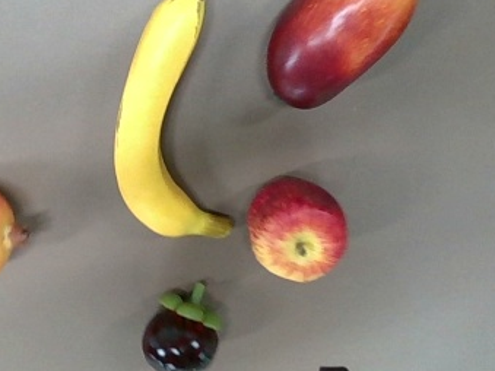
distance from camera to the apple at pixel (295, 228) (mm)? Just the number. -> 389
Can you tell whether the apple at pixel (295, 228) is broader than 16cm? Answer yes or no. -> No
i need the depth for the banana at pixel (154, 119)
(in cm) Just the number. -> 38.8
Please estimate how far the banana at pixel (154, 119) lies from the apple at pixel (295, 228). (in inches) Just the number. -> 4.8
